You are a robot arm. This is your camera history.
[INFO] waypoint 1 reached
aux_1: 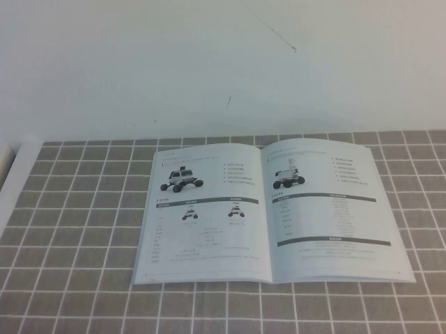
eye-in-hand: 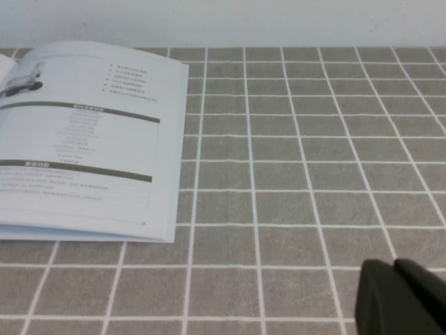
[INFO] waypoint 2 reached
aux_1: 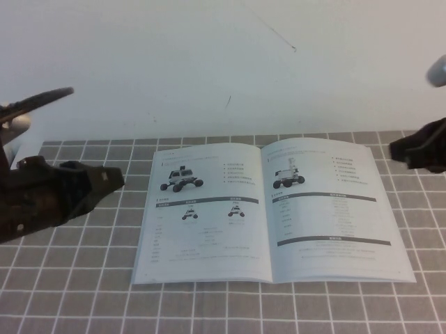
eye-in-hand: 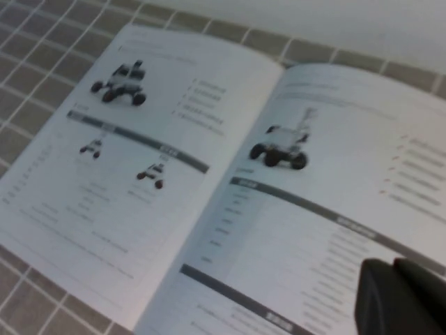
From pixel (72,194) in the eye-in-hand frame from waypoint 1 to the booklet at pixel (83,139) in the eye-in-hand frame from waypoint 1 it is 6.8 centimetres.
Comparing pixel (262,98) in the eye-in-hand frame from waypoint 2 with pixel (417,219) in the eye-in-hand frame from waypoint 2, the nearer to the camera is pixel (417,219) in the eye-in-hand frame from waypoint 2.
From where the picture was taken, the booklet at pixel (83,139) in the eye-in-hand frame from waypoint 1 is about 38.1 centimetres away.
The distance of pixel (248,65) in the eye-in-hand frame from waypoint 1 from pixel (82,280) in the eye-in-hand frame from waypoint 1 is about 31.8 centimetres.
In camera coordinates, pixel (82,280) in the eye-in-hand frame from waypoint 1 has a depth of 28.5 centimetres.
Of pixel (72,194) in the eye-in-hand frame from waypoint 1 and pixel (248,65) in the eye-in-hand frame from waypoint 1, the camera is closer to pixel (72,194) in the eye-in-hand frame from waypoint 1.
